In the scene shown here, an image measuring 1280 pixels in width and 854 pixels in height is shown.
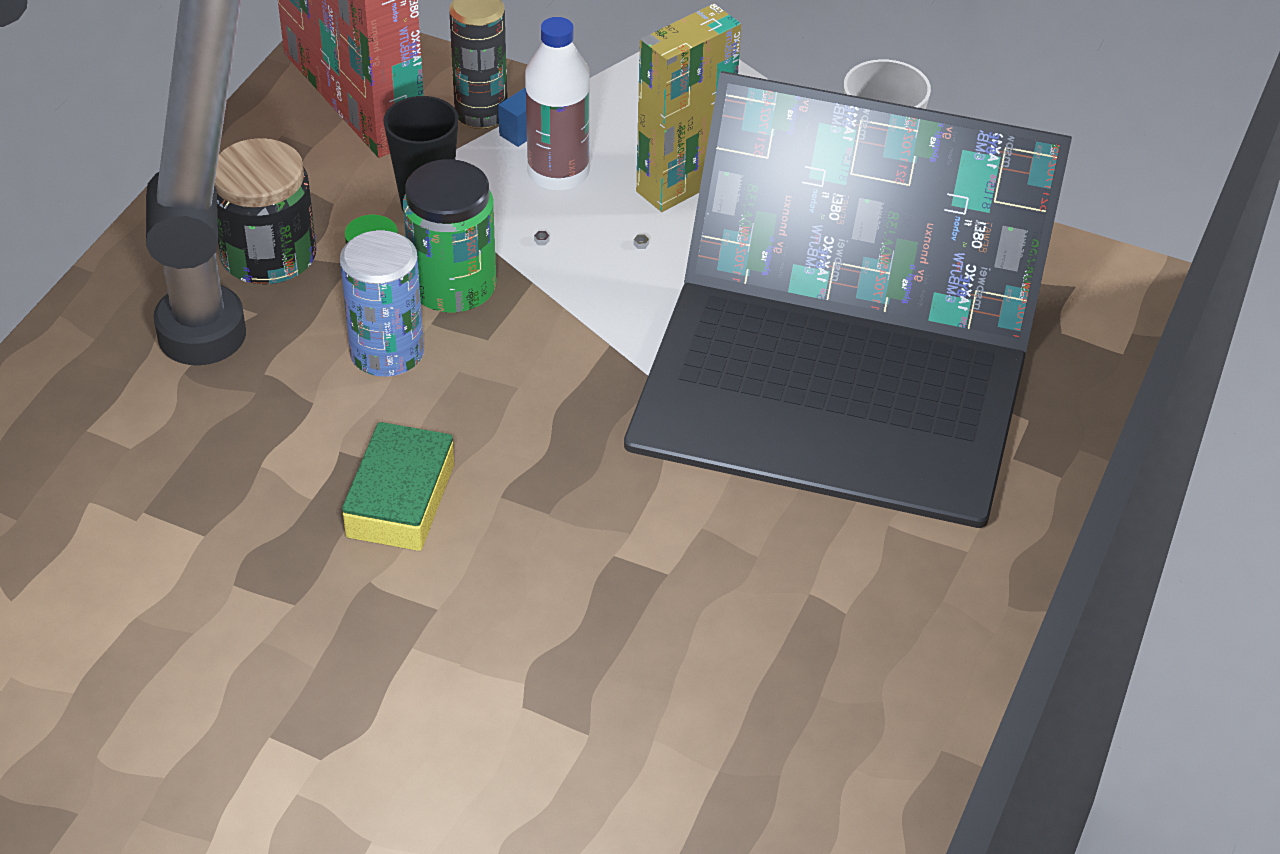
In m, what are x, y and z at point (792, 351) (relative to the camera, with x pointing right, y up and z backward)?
(0.136, 0.067, -1.991)

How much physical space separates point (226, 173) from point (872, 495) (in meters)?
0.645

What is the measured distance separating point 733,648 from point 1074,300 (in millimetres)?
524

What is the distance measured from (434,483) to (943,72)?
82.83 inches

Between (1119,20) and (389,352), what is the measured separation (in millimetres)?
2249

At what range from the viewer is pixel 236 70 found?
145.53 inches

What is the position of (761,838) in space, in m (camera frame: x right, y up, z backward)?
(0.090, -0.306, -1.657)

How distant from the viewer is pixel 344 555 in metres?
1.836

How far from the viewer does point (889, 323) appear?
201.9 centimetres

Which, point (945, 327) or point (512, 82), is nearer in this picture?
point (945, 327)

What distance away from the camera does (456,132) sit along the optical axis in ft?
6.763

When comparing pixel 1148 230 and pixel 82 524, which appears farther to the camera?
pixel 1148 230

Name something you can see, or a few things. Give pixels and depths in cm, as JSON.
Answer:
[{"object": "laptop", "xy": [855, 299], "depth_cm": 202.1}, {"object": "can", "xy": [478, 60], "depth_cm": 214.9}]

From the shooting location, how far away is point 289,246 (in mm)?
2026

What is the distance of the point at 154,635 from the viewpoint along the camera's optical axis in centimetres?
177.6

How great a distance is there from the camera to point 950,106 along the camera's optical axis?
366.8cm

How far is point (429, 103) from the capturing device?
208.6 centimetres
